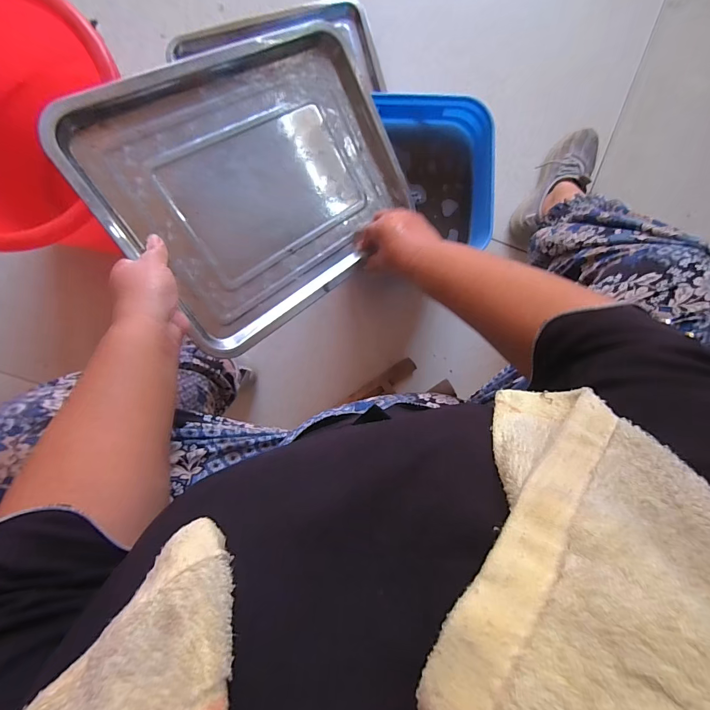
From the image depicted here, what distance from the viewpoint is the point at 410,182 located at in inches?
23.76

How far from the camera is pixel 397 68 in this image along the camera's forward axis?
2.501 ft

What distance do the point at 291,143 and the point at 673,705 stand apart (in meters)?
0.553

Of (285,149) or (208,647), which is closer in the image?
(208,647)

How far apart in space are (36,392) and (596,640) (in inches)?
17.52

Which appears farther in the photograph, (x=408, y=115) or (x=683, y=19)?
(x=683, y=19)

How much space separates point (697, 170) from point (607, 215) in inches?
19.10

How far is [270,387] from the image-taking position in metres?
0.779

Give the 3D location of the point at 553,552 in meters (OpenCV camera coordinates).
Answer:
(0.065, 0.065, 0.120)

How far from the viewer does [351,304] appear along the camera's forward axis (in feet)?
2.615

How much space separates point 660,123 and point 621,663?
1042 mm

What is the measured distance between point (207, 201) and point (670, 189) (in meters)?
0.957

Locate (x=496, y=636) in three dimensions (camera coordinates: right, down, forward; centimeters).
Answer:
(4.0, 8.0, 10.5)

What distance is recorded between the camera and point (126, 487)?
28.0cm

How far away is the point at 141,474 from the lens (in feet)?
0.961

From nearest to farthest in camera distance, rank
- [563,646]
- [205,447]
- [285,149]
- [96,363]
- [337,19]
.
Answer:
[563,646] < [96,363] < [205,447] < [285,149] < [337,19]

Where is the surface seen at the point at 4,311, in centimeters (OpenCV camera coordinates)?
(-75.1, -9.4, 78.6)

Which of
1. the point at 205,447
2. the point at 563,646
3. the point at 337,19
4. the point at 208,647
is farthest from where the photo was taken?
the point at 337,19

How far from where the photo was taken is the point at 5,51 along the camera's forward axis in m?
0.529

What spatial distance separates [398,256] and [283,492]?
12.01 inches

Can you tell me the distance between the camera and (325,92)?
1.615 feet

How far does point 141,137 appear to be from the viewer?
1.268ft

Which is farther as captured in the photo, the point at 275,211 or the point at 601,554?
the point at 275,211
